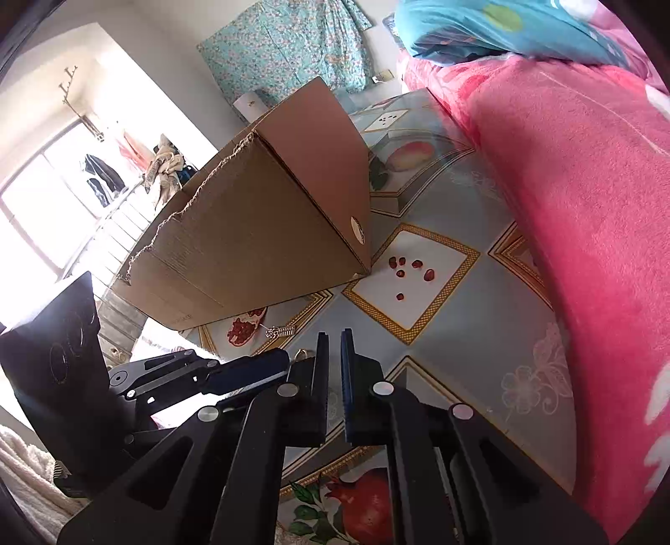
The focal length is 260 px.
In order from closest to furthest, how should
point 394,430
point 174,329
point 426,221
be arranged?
point 394,430
point 426,221
point 174,329

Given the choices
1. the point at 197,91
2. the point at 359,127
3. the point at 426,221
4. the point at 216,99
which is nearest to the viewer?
the point at 426,221

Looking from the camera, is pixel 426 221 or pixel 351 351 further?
pixel 426 221

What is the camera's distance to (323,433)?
6.5cm

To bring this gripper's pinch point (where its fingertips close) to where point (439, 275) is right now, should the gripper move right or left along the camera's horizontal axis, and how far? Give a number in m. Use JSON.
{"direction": "right", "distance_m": 0.060}

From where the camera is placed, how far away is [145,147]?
190.6 centimetres

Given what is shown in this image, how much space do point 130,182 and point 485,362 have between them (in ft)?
9.874

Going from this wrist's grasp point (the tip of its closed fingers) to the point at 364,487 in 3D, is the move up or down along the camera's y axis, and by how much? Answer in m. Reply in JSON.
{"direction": "down", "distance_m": 0.061}

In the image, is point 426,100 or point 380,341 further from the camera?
point 426,100

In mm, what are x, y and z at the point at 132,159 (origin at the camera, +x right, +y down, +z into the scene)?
(-1977, -1170, 1788)

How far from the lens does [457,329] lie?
115 millimetres

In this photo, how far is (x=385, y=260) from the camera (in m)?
0.172

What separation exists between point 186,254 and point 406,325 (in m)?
0.158

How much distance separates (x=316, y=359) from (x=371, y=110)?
0.473 metres

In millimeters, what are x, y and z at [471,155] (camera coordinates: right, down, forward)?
(133, -116, 199)

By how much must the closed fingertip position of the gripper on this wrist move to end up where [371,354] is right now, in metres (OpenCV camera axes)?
(0.020, 0.005, 0.007)

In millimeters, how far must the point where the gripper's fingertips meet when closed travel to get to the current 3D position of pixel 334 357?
20

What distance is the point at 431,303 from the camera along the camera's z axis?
13.2 cm

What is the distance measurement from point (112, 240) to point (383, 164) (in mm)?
2904

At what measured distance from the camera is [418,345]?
12.2 centimetres

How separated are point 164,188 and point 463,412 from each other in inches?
93.93

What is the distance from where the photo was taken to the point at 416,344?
123 millimetres

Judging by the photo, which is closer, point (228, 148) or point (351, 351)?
point (351, 351)

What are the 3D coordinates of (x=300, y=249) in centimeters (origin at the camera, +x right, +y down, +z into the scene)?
(-2.0, -1.7, 15.7)

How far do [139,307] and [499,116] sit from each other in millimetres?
446

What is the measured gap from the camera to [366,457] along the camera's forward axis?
0.100 meters

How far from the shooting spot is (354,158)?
0.735 ft
